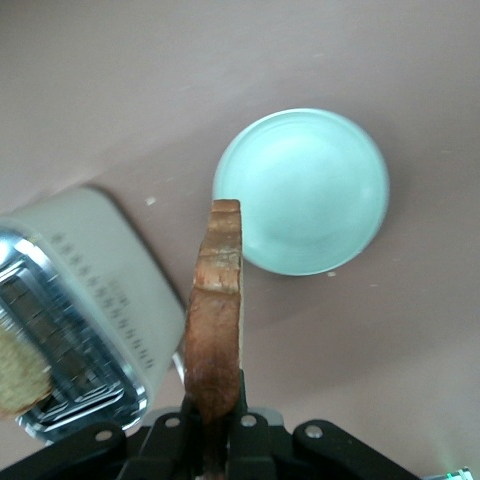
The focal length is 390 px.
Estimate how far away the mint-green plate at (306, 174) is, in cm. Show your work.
Physical size ≈ 19.9 cm
Edges: (266, 117), (343, 263)
Size in pixels = √((343 − 266)² + (263 − 117)²) = 165 px
Distance from the camera = focal length × physical size / size in pixels = 390 × 19.9 / 165 = 47.0 cm
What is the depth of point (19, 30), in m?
0.44
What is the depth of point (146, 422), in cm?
13.3
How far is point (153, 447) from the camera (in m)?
0.10
